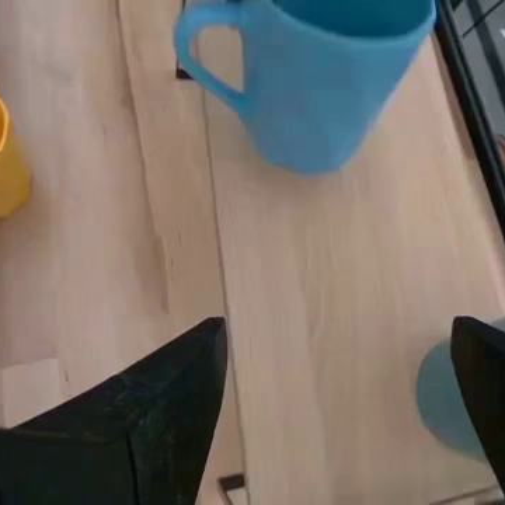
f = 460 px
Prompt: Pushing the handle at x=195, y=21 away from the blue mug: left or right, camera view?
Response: left

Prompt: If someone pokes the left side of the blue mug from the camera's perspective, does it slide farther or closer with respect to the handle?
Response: farther

